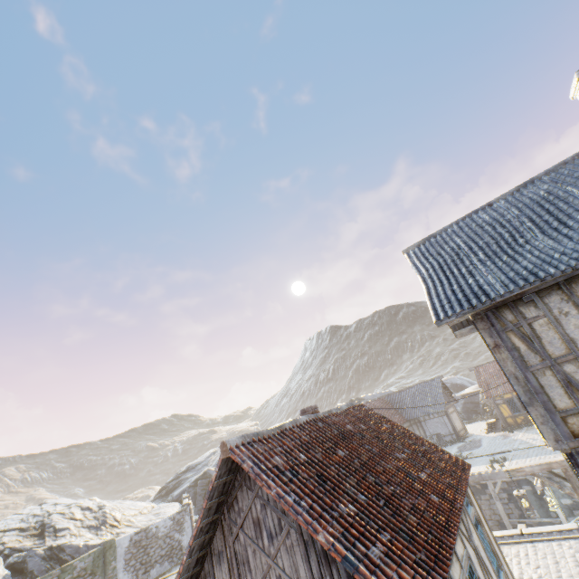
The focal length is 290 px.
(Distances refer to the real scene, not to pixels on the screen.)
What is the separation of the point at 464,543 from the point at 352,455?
2.81 m

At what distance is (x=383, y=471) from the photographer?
7.49 metres

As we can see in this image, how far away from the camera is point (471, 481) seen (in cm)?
1816

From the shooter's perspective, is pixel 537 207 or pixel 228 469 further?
pixel 537 207

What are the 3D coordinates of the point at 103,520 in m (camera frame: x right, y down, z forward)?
(-15.62, 19.42, 24.33)

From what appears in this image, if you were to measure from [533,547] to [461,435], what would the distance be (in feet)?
72.7

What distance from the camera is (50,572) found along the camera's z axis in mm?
17422

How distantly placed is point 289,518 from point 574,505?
1859cm

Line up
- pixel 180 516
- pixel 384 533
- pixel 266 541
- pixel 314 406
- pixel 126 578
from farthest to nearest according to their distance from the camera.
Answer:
1. pixel 180 516
2. pixel 126 578
3. pixel 314 406
4. pixel 266 541
5. pixel 384 533

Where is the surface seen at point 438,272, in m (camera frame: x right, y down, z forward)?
(4.19, -0.47, 8.15)

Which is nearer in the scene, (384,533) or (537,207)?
(384,533)

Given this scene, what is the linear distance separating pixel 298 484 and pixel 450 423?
30.0 metres

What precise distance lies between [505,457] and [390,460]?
54.0 feet

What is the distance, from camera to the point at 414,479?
25.3ft

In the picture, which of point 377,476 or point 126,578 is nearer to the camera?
point 377,476

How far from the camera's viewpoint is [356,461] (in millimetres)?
7543

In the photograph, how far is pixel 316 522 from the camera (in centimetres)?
505

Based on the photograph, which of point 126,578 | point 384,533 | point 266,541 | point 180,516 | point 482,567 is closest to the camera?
point 384,533

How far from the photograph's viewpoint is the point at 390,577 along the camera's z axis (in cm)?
446

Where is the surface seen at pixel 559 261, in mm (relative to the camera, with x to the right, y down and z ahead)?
(5502, -581, 5898)

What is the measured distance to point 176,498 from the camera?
1314 inches

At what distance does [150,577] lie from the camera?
18969 millimetres

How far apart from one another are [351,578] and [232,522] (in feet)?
9.43
